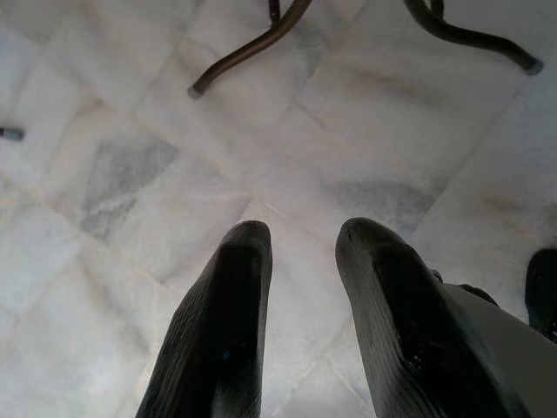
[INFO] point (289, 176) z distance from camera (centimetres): 68.8
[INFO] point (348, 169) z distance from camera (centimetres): 67.1
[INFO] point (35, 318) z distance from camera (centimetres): 76.1
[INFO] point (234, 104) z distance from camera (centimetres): 72.1
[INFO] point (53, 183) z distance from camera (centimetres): 79.0
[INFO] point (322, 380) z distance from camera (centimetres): 64.7
